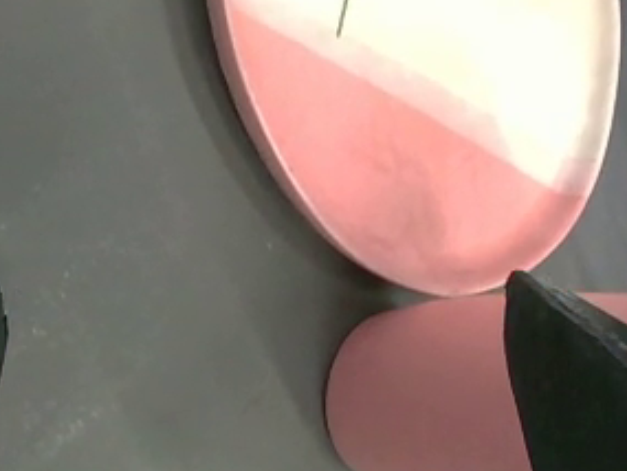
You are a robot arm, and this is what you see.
the point at column 126, row 348 depth value: 8.5 inches
the point at column 166, row 93 depth value: 8.8 inches
the point at column 361, row 322 depth value: 10.8 inches
